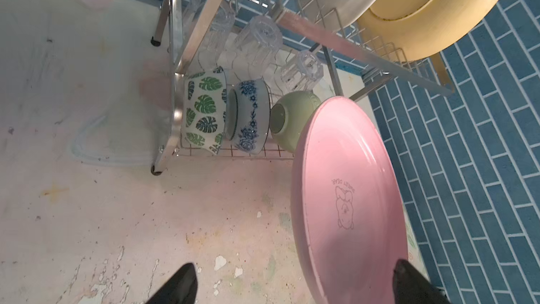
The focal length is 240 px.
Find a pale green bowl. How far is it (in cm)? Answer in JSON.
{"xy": [290, 117], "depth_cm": 42.1}
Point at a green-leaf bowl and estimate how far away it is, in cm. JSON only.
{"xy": [205, 110], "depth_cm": 30.7}
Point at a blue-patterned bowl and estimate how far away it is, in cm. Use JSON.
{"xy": [251, 117], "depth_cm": 35.1}
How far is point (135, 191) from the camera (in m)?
0.348
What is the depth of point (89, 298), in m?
0.283
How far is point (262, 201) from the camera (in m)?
0.470
